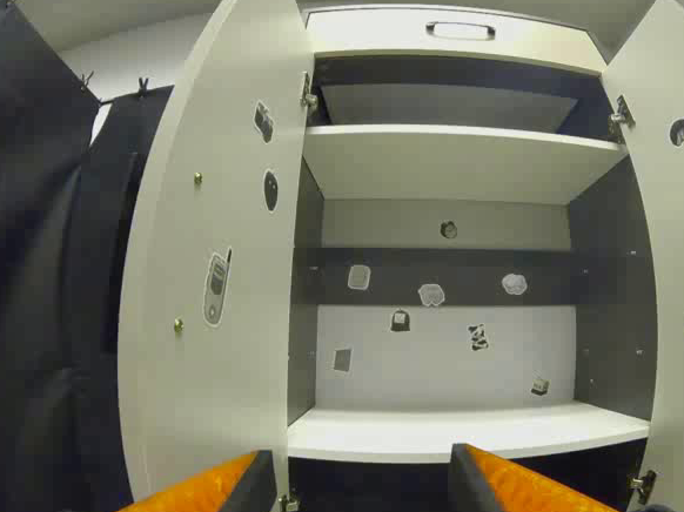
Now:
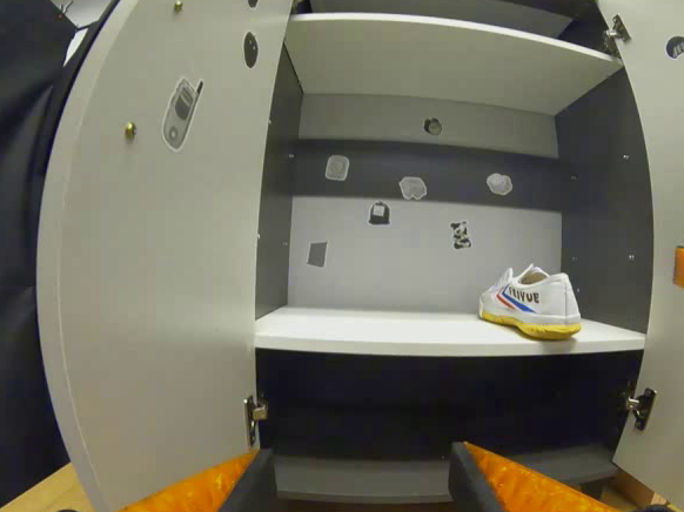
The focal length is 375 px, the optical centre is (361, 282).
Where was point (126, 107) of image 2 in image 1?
[171, 302]
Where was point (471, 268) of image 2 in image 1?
[489, 368]
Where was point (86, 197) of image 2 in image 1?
[151, 392]
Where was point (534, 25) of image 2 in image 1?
[539, 113]
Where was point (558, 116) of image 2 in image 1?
[570, 206]
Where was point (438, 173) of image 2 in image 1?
[455, 277]
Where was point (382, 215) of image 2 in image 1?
[403, 322]
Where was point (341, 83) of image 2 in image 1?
[359, 190]
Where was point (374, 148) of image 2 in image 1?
[393, 255]
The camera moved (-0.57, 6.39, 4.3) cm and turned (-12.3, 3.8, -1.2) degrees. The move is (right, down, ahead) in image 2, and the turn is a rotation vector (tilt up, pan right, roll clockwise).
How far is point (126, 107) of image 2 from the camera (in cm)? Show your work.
Match in image 1: (171, 302)
Lens distortion: too large to triangulate
Estimated depth ~ 13.1 cm
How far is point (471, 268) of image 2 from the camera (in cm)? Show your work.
Match in image 1: (489, 368)
Lens distortion: too large to triangulate
Estimated depth ~ 64.9 cm
